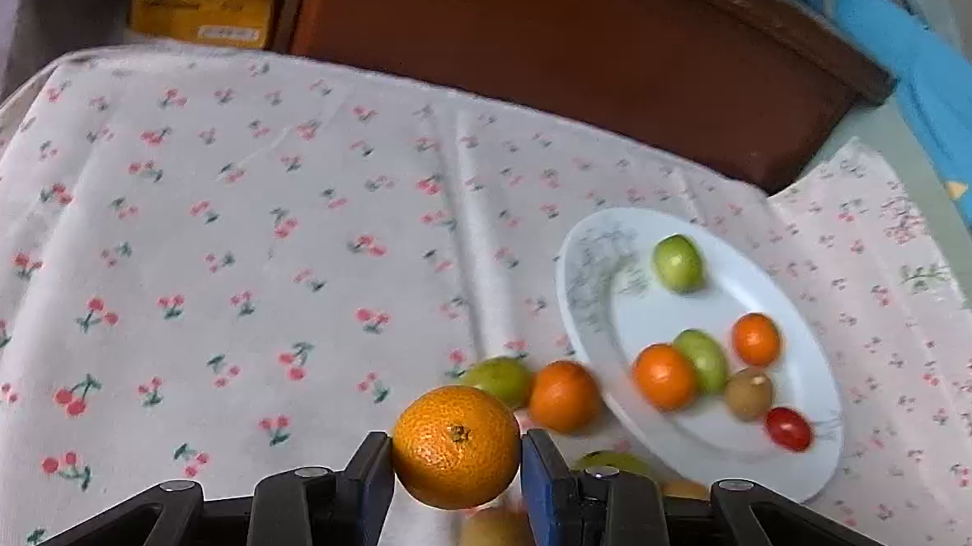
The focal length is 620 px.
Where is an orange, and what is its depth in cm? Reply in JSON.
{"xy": [458, 440], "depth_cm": 14.0}
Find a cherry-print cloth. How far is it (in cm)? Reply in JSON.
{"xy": [215, 265], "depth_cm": 25.4}
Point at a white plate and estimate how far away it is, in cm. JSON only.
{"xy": [618, 310], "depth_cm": 32.6}
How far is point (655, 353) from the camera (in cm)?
27.8
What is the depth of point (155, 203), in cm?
26.1
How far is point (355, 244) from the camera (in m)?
0.294
